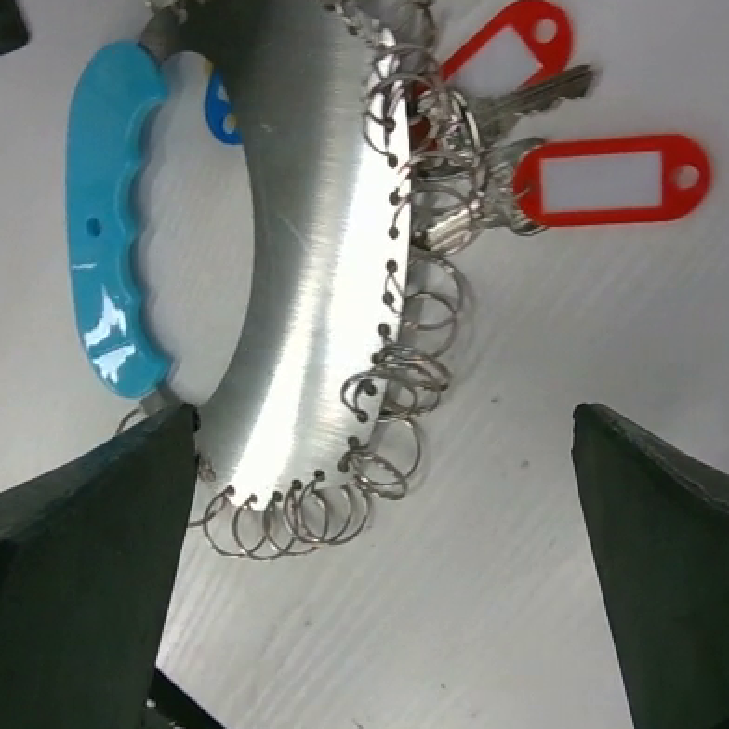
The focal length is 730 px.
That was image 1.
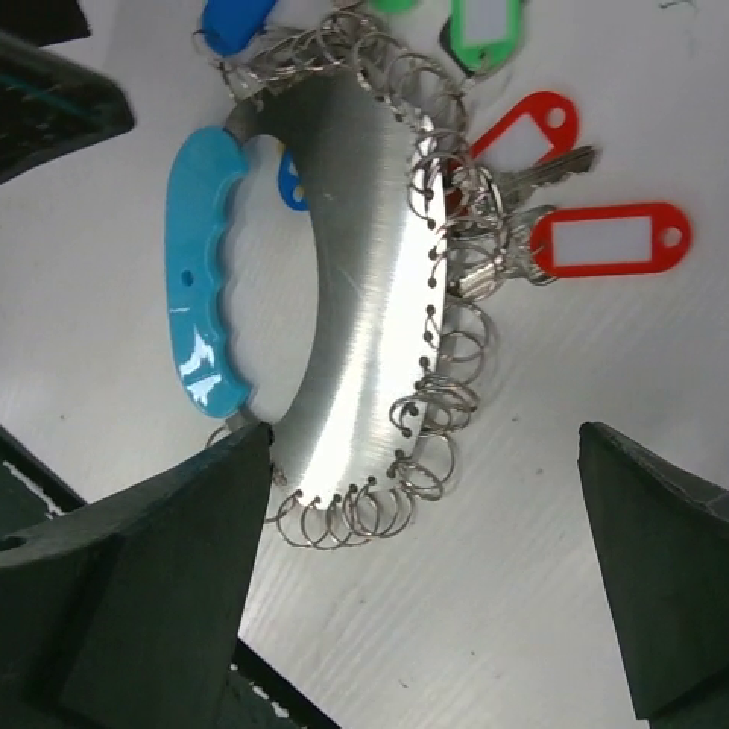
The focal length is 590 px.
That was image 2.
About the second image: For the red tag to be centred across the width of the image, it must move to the left.
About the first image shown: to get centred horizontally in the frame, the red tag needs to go left.
